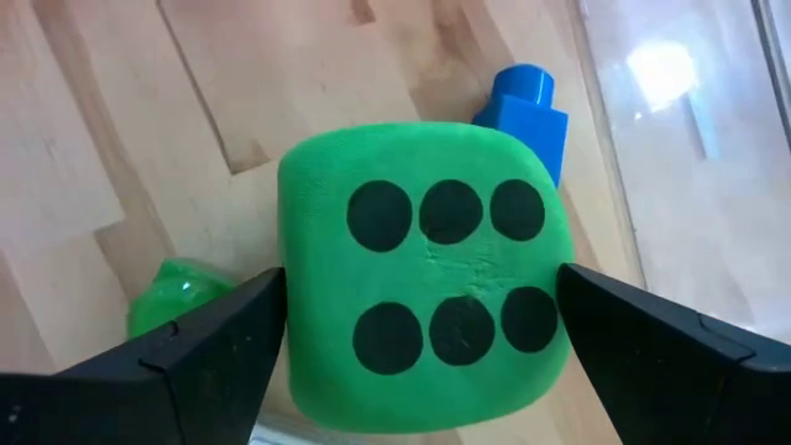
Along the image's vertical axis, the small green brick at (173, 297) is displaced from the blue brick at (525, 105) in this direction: down.
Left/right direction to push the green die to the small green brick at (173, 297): left.
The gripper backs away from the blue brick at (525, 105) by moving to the left.
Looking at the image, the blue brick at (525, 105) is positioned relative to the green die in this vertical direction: up.
